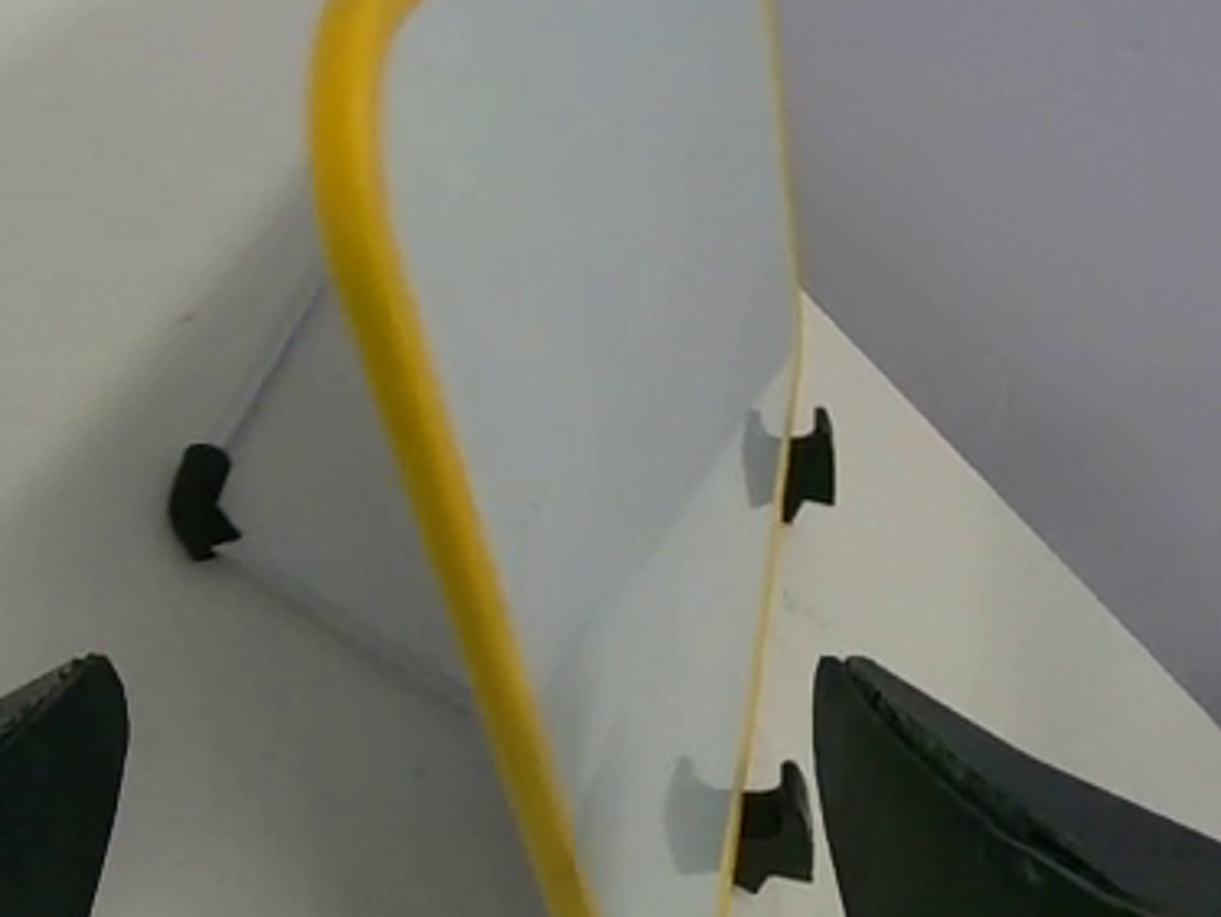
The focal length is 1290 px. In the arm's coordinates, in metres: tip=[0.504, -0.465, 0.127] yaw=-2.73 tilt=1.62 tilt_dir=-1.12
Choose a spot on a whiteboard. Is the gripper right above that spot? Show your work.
Whiteboard: at (546, 135)
Going straight down, the gripper lands at: (472, 690)
Error right in the picture ≈ -0.016 m, ignoring height (the point only appears right of the landing spot because of the viewpoint)
Error up in the picture ≈ 0.061 m
Picture right, in the arm's axes = (cos(yaw), sin(yaw)) = (cos(-2.73), sin(-2.73)) = (-0.916, -0.400)
Picture up, in the arm's axes = (-sin(yaw), cos(yaw)) = (0.400, -0.916)
Move = error right × picture right + error up × picture up = -0.016 × (-0.916, -0.400) + 0.061 × (0.400, -0.916) = (0.039, -0.049) m
New position = tip + move = (0.504, -0.465) + (0.039, -0.049) = (0.543, -0.514) m
Length of the move = √(0.039² + (-0.049)²) = 0.063 m
Lined up (within 0.02 m)? 0.063 ≥ 0.02, so no
